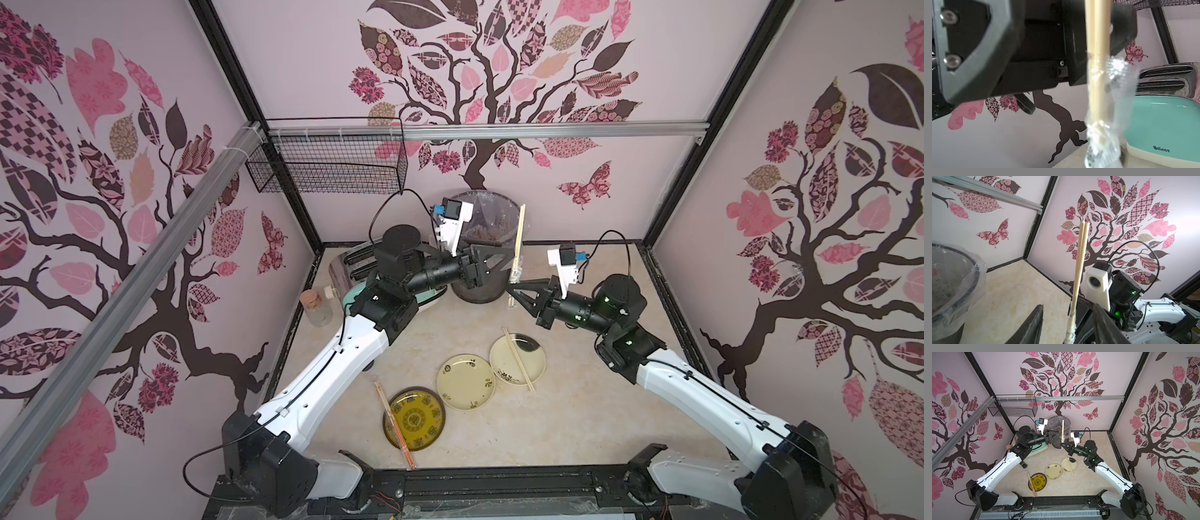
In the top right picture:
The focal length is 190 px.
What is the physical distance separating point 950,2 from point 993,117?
66.5 centimetres

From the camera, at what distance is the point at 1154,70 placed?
0.51 metres

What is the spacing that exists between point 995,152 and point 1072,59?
0.70m

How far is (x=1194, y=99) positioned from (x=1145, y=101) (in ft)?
0.34

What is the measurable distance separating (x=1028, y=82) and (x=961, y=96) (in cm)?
4.1

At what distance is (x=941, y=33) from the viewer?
114mm

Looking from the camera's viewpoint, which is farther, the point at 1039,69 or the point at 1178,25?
the point at 1178,25

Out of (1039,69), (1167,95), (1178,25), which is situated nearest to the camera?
(1039,69)

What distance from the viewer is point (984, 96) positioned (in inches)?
4.65

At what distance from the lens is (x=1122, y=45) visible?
11.1 centimetres

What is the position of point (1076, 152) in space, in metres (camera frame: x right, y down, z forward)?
(0.047, 0.236, 0.740)

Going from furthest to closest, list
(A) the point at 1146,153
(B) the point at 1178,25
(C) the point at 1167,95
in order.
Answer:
(B) the point at 1178,25
(A) the point at 1146,153
(C) the point at 1167,95

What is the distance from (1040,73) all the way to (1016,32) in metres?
0.07

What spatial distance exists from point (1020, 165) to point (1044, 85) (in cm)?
71.8

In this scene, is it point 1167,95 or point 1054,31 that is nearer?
point 1054,31

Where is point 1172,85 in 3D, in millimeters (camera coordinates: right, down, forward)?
(245, 2, 411)

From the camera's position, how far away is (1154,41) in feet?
2.55

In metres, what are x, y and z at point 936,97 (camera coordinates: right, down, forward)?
(-0.138, 0.013, 0.242)

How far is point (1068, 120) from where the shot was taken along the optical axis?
78.4 centimetres

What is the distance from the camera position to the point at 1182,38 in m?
0.69

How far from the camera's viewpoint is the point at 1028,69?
0.14 metres

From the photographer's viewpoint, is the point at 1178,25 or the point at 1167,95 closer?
the point at 1167,95

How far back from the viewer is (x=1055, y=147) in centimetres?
80.0
